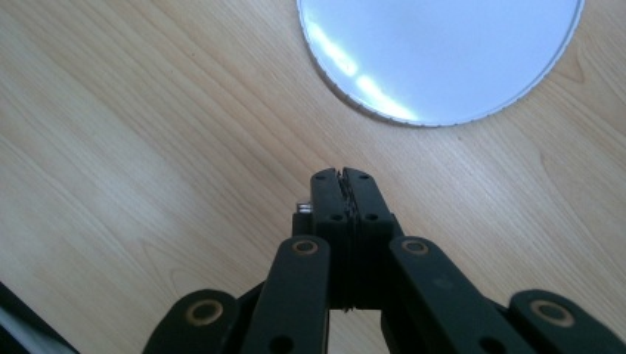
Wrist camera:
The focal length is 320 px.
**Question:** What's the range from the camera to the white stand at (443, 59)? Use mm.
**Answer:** 195

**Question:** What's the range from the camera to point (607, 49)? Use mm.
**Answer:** 200

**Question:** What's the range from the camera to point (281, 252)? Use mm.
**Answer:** 72

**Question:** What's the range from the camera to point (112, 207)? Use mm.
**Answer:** 227

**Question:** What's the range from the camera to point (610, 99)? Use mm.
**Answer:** 203

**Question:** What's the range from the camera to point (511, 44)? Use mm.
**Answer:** 192

